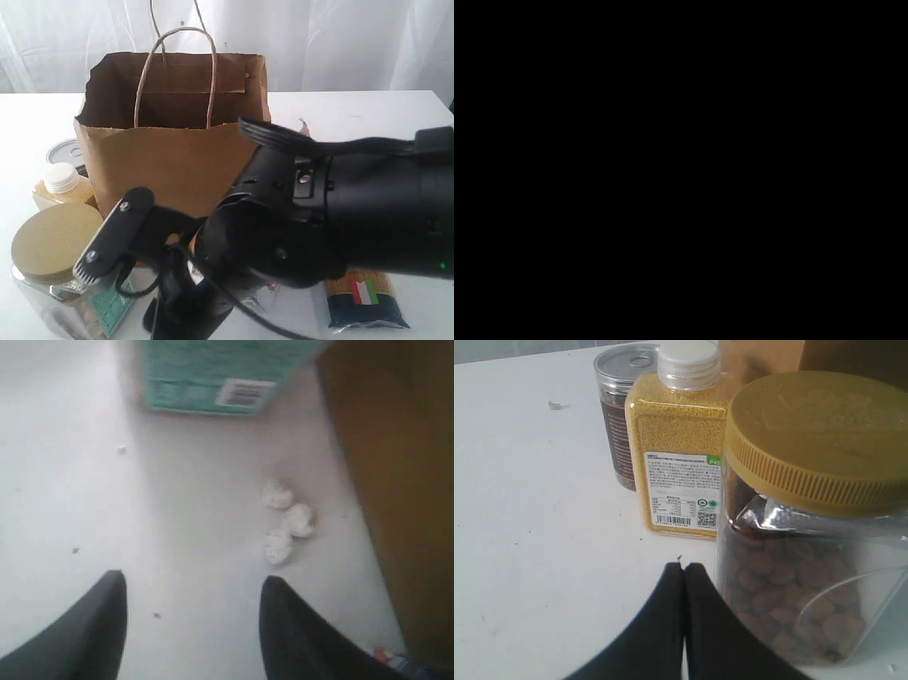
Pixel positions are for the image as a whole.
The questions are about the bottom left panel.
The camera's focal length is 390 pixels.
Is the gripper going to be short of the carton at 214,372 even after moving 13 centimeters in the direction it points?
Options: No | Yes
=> No
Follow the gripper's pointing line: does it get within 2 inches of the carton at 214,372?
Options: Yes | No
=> No
